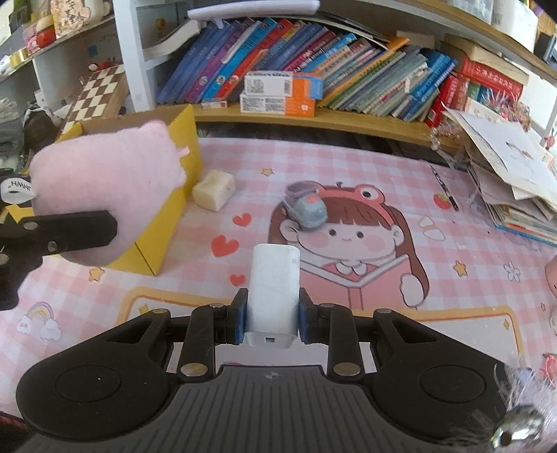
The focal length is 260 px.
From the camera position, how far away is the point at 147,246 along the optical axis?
267mm

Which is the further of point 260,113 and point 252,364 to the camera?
point 260,113

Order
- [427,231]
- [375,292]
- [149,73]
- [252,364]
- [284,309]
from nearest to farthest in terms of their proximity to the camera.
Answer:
[284,309] → [252,364] → [375,292] → [427,231] → [149,73]

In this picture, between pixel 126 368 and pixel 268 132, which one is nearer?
pixel 126 368

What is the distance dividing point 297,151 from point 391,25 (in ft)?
1.491

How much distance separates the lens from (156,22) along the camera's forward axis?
0.429m

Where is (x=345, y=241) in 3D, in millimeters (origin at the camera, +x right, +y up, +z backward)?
(98, -12, -325)

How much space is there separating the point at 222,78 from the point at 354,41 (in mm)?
290

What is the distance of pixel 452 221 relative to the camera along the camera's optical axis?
35.0 cm

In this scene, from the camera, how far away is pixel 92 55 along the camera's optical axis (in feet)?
1.948

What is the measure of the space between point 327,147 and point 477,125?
0.993 feet

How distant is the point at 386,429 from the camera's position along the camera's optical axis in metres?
0.036

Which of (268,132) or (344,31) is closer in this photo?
(344,31)

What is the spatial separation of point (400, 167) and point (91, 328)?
0.555 m

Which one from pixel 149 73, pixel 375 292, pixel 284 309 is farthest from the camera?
pixel 149 73

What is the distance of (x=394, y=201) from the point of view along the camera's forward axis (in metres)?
0.376

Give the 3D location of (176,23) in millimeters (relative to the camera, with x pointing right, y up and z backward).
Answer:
(-258, 581, -515)

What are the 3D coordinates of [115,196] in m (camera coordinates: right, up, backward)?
(-0.078, 0.018, -0.115)

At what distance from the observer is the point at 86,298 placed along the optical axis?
0.864 ft

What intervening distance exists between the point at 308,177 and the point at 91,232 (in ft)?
1.150

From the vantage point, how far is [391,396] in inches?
1.73

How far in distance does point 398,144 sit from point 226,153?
0.456 meters

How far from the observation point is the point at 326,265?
0.989 feet
